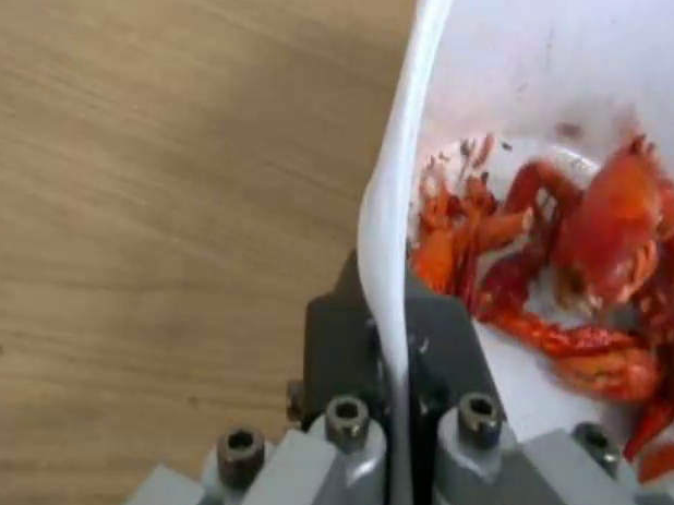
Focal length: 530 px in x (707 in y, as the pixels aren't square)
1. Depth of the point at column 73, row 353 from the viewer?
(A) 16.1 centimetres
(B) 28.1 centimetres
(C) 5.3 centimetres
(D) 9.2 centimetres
A
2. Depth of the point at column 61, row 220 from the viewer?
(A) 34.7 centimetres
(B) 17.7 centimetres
B
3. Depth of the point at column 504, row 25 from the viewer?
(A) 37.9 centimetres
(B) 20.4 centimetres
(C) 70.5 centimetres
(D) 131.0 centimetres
B
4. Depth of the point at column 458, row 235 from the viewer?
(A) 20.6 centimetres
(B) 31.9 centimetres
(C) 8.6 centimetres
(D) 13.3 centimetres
A
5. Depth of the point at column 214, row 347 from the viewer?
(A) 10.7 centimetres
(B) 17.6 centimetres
B
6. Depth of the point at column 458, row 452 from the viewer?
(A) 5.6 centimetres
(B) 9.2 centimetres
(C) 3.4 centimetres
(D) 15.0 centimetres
B
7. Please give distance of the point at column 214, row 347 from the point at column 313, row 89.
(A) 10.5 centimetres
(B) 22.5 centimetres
A
